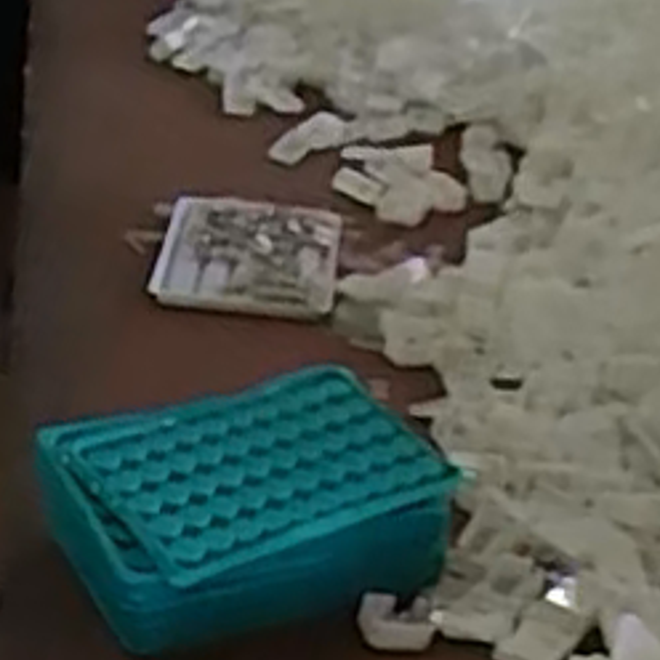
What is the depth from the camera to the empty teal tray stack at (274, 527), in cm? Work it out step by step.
Edges: (61, 552), (453, 464)
Actual size across the view ≈ 15.2 cm
Size in pixels = √((453 − 61)² + (552 − 464)²) = 402 px
Focal length ≈ 1590 px
Depth = focal length × actual size ÷ size in pixels = 1590 × 15.2 ÷ 402 = 60.1 cm
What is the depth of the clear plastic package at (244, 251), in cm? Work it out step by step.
Edges: (158, 247), (338, 267)
Actual size across the view ≈ 9.9 cm
Size in pixels = √((338 − 158)² + (267 − 247)²) = 181 px
Depth = focal length × actual size ÷ size in pixels = 1590 × 9.9 ÷ 181 = 87.0 cm
